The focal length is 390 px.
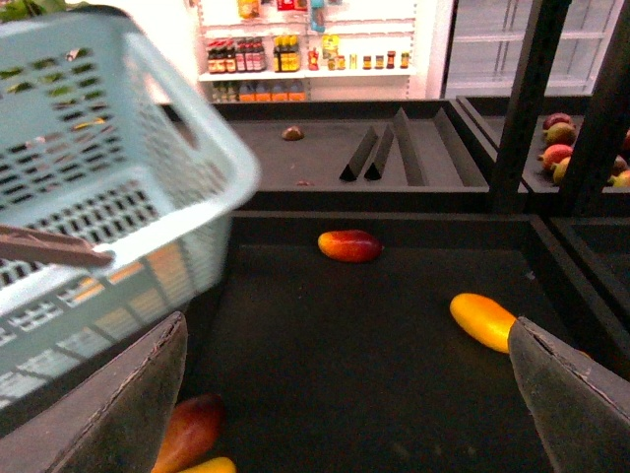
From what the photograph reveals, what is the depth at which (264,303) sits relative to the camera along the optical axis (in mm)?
693

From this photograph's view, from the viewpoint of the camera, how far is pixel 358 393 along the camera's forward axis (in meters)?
0.539

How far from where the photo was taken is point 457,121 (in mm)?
1273

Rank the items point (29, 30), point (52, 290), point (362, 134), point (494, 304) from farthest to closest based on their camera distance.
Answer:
1. point (362, 134)
2. point (494, 304)
3. point (29, 30)
4. point (52, 290)

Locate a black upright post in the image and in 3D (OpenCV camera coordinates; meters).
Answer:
[527,94], at (0.361, -0.251, 0.661)

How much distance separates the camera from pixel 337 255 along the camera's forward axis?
0.761 metres

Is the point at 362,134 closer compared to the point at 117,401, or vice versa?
the point at 117,401

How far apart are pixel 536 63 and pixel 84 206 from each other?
2.310 ft

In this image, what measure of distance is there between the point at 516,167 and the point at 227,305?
0.594m

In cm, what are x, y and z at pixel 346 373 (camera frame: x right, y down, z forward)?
(4.5, 19.2, 56.7)

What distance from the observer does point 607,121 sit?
2.202 feet

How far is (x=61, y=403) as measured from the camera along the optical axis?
68 millimetres

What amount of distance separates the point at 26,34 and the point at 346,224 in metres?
0.559

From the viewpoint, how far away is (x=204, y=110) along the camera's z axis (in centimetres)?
32.2

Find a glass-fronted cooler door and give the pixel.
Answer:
[488, 43]

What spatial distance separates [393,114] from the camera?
1.459 meters

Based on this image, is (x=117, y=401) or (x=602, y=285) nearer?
(x=117, y=401)

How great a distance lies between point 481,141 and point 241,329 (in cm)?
83.4

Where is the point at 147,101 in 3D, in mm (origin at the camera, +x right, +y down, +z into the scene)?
(-168, -140, 390)

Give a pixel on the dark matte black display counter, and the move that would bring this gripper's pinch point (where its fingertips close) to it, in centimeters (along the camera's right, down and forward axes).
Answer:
[394, 344], offset (11.5, 13.7, 50.7)
